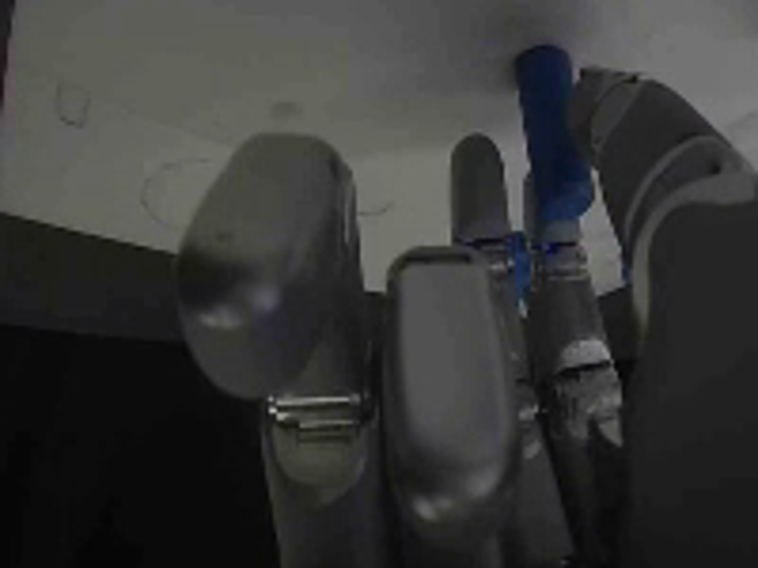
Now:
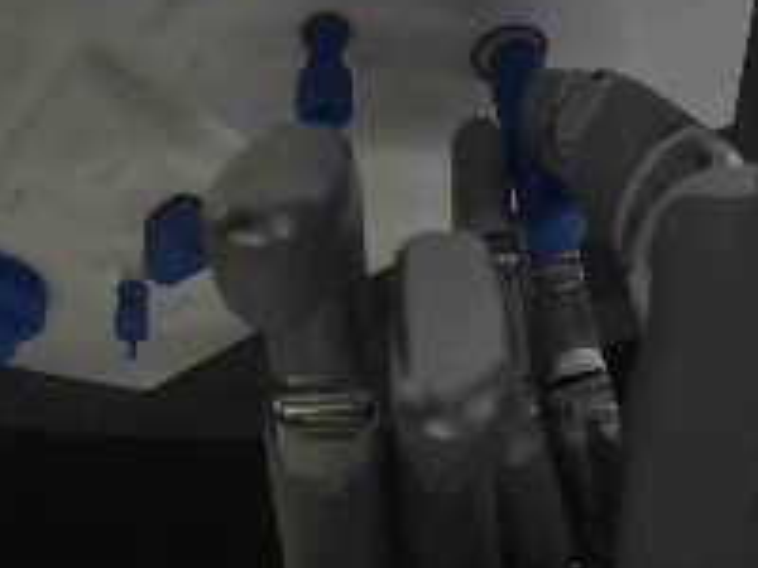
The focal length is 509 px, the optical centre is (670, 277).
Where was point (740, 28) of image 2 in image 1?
out of view
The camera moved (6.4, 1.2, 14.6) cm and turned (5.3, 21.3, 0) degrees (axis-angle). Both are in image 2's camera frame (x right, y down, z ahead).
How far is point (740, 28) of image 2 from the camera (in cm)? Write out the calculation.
Same point in image 1: out of view, so can't triangulate
Estimated depth ≈ 17.7 cm
